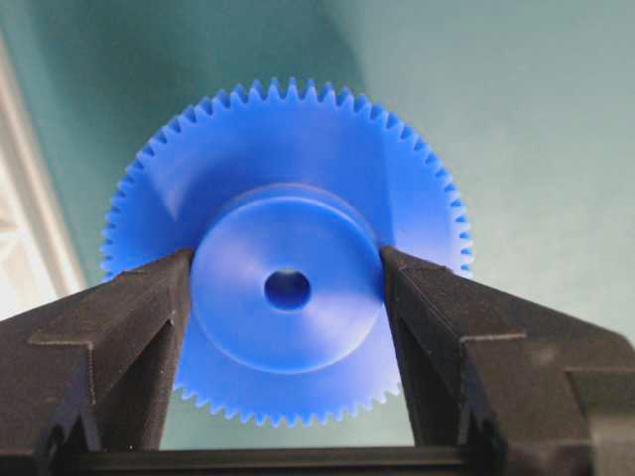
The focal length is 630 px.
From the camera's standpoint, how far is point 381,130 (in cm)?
16.3

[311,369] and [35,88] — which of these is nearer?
[311,369]

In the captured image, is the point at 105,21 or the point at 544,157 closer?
the point at 105,21

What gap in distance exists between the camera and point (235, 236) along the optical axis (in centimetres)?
15.4

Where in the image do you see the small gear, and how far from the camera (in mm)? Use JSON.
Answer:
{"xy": [288, 289], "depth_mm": 167}

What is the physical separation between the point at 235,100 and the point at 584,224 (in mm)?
160

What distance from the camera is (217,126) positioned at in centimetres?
16.2

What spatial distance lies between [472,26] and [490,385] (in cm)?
16.6

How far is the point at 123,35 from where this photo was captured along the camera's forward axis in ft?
0.727

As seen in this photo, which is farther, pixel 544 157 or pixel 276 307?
pixel 544 157

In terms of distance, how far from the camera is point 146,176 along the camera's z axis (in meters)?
0.166

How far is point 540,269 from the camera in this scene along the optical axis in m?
0.259

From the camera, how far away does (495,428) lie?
7.9 centimetres

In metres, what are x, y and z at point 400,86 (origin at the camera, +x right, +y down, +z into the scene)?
(0.034, -0.054, 0.229)

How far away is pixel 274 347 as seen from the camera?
163mm

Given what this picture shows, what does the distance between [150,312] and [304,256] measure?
0.044 meters

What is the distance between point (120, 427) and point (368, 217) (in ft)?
0.270

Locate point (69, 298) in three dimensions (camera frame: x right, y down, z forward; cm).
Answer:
(-4.7, 1.3, 12.4)
